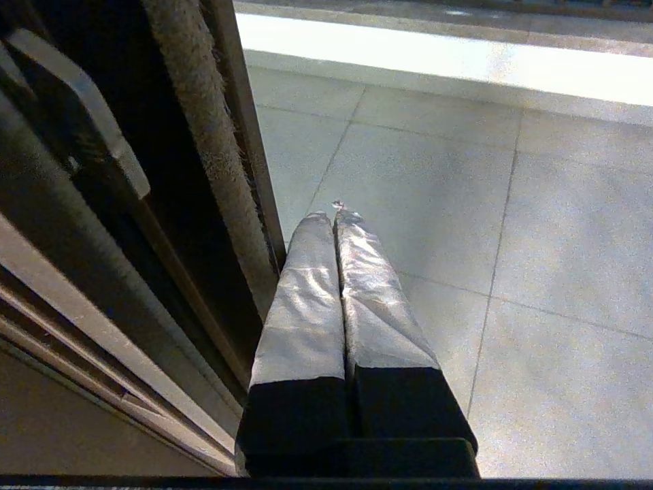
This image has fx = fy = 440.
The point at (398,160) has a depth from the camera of 1515mm.
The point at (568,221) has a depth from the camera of 1360mm.
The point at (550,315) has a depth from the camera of 1208mm.
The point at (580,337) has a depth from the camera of 1171mm.
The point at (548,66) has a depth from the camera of 1551mm.
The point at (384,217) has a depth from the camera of 1397mm.
